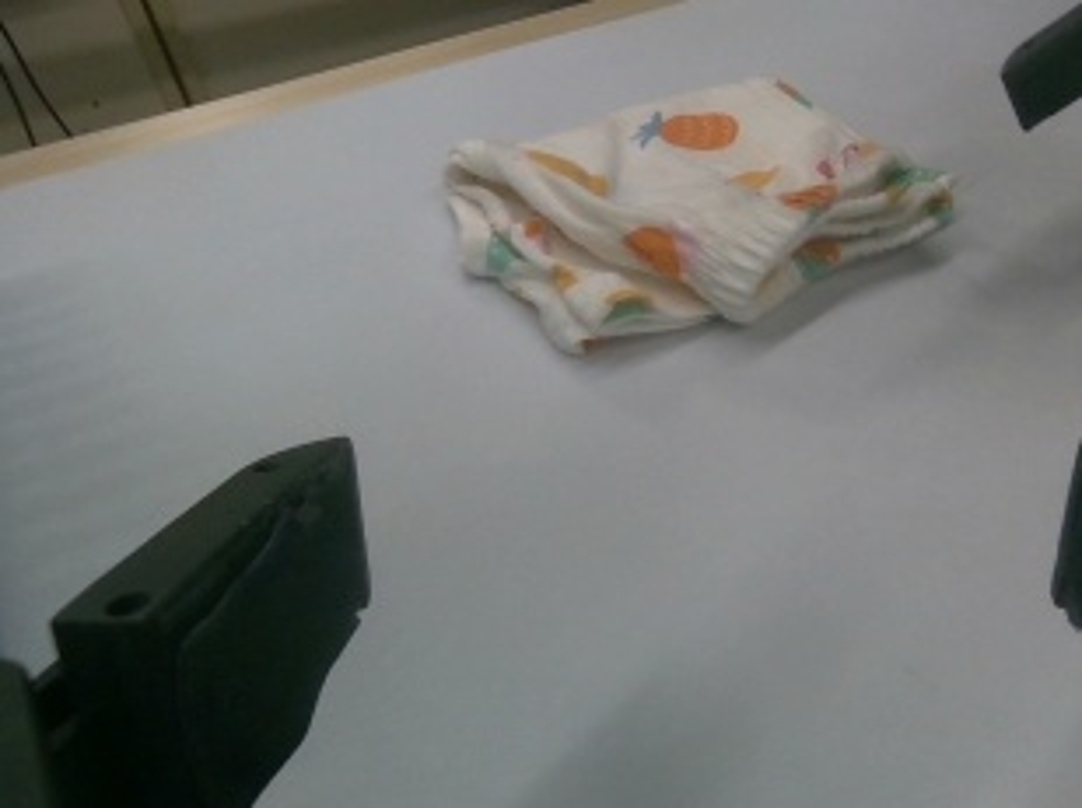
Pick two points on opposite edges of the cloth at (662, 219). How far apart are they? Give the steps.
True span ≈ 15.3 cm
Edge pixels: (462, 263), (914, 164)
Span in the image = sqrt((914 - 462)^2 + (263 - 164)^2) = 463 px
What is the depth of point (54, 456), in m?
0.199
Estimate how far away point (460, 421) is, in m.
0.205
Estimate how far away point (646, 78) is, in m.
0.380
